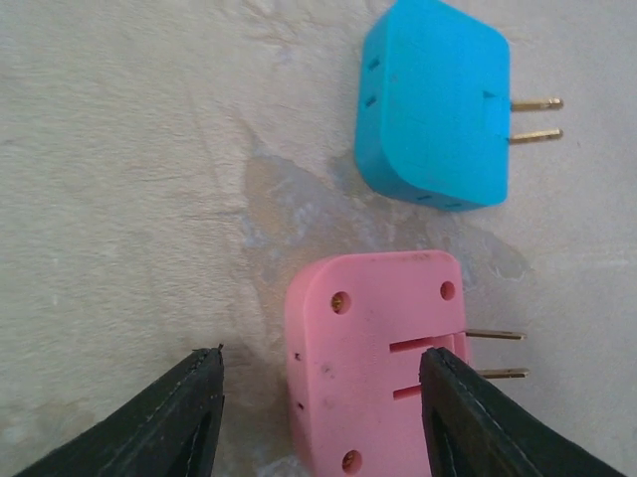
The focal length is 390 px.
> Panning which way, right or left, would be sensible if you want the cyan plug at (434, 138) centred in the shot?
right
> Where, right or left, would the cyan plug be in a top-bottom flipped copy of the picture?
right
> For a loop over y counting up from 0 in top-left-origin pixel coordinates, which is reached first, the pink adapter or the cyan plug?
the cyan plug
